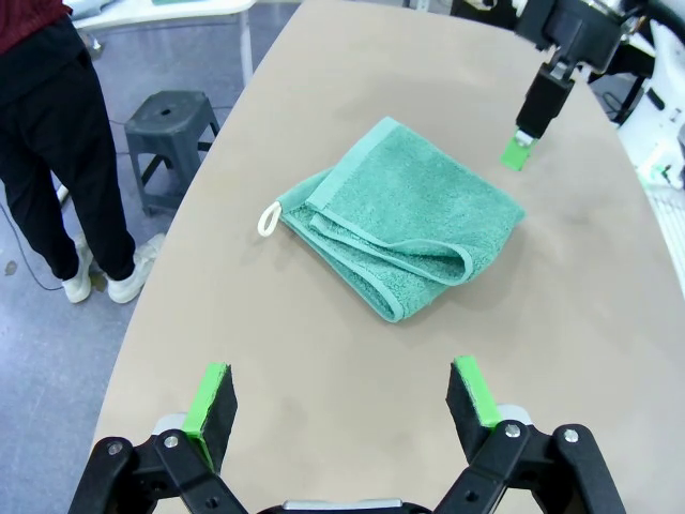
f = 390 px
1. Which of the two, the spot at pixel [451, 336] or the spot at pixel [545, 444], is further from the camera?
Looks like the spot at pixel [451, 336].
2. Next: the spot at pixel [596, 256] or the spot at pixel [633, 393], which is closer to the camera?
The spot at pixel [633, 393] is in front.
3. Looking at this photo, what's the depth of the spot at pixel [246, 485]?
Somewhere near 9.3 inches.
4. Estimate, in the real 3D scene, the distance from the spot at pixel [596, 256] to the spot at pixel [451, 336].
approx 8.4 inches
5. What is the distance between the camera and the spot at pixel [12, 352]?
Its depth is about 42.9 inches.
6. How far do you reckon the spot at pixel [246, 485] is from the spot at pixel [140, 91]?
94.6 inches or so.
